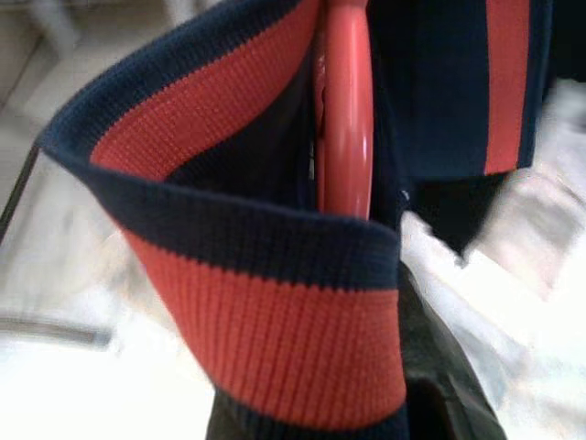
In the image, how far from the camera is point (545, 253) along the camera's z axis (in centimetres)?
79.5

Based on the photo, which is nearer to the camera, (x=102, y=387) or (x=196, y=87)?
(x=196, y=87)

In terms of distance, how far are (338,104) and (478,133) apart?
3.33 inches

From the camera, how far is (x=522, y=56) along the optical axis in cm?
11.3

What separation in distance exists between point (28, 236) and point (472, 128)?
979 mm

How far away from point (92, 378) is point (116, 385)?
5.1 centimetres

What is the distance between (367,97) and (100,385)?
0.772m

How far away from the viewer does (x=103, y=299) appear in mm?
747

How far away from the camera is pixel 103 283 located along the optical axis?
76.7 cm

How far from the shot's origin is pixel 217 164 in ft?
0.203

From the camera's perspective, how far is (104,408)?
0.646 meters

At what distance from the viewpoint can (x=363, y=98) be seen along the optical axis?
6.6 centimetres

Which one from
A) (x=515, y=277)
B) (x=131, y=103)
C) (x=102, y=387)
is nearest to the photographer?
(x=131, y=103)

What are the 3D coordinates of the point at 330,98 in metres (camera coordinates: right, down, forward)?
(0.006, -0.022, 0.066)

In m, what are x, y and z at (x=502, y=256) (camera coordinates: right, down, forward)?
(0.446, 0.081, 0.795)

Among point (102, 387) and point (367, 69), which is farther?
point (102, 387)

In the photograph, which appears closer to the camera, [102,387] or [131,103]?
[131,103]

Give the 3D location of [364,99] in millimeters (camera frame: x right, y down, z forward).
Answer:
(12, -21, 66)

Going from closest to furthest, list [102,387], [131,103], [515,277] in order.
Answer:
1. [131,103]
2. [102,387]
3. [515,277]

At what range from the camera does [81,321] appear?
72.4 centimetres

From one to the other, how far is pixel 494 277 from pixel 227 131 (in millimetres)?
841

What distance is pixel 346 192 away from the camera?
67mm

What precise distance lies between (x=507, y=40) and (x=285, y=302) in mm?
109
